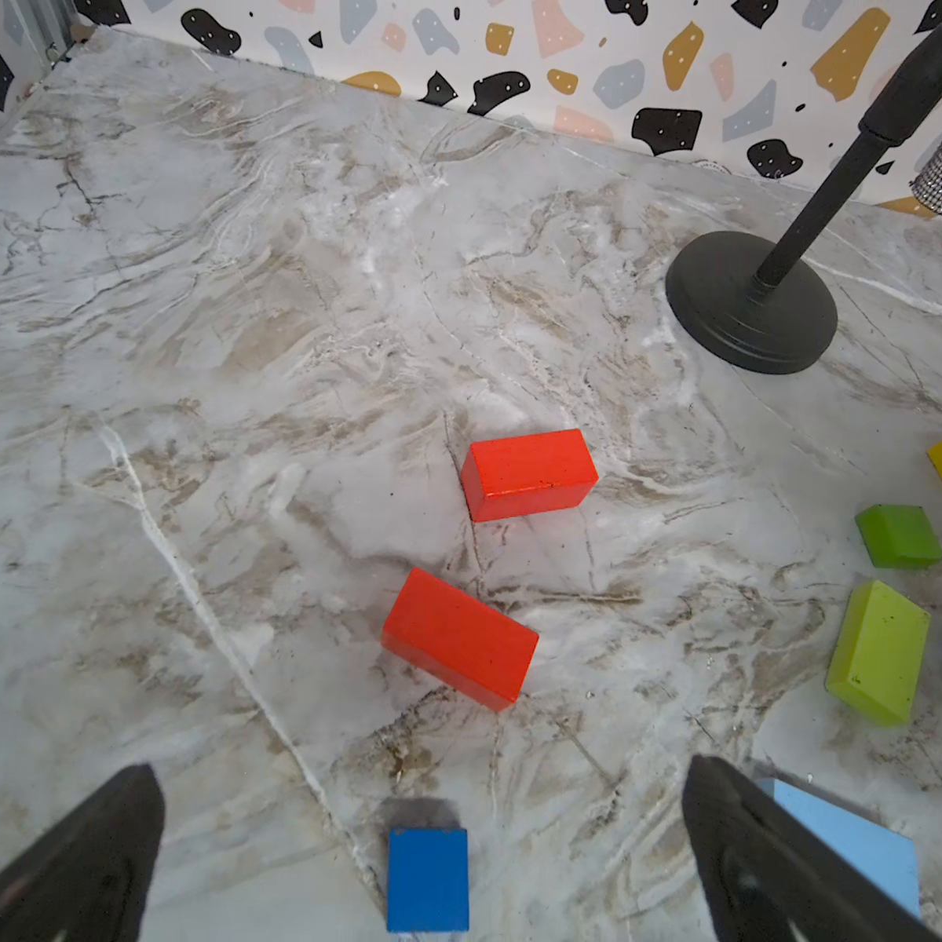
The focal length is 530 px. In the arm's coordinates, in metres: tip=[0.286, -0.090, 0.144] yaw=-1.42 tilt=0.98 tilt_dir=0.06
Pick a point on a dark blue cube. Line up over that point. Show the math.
Dark blue cube: pixel (429, 880)
Going straight down, the gripper lands at: (376, 810)
Gap right in the image ~ 0.019 m
Gap up in the image ~ -0.021 m
Image right, in the arm's axes = (cos(yaw), sin(yaw)) = (cos(-1.42), sin(-1.42)) = (0.150, -0.989)
Image up, in the arm's axes = (-sin(yaw), cos(yaw)) = (0.989, 0.150)
Move = gap right * image right + gap up * image up = 0.019 * (0.150, -0.989) + (-0.021) * (0.989, 0.150) = (-0.018, -0.022) m
Goal = tip + move = (0.286, -0.090) + (-0.018, -0.022) = (0.268, -0.112) m
Length of the move = sqrt((-0.018)**2 + (-0.022)**2) = 0.028 m
Lined up before the move (within 0.02 m)? 0.028 >= 0.02, so no
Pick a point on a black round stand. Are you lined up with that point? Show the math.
Black round stand: pixel (750, 307)
Going straight down, the gripper lands at: (376, 810)
Gap right in the image ~ 0.233 m
Gap up in the image ~ 0.266 m
Image right, in the arm's axes = (cos(yaw), sin(yaw)) = (cos(-1.42), sin(-1.42)) = (0.150, -0.989)
Image up, in the arm's axes = (-sin(yaw), cos(yaw)) = (0.989, 0.150)
Move = gap right * image right + gap up * image up = 0.233 * (0.150, -0.989) + 0.266 * (0.989, 0.150) = (0.298, -0.191) m
Goal = tip + move = (0.286, -0.090) + (0.298, -0.191) = (0.584, -0.281) m
Length of the move = sqrt(0.298**2 + (-0.191)**2) = 0.354 m
Lined up (within 0.02 m)? 0.354 >= 0.02, so no
